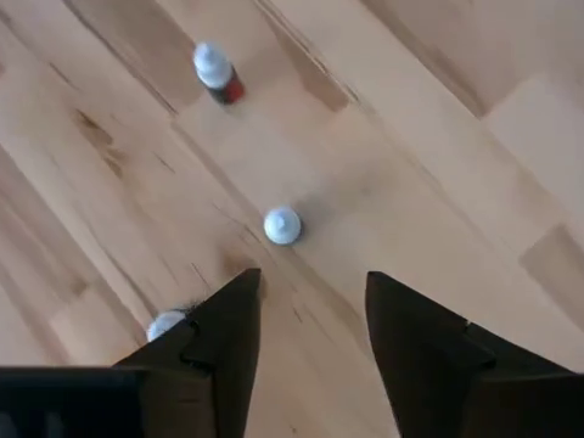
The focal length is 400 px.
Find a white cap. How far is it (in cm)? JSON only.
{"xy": [211, 61], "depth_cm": 19.4}
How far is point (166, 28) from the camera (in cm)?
24.1
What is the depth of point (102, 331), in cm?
23.1
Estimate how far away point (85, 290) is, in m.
0.234
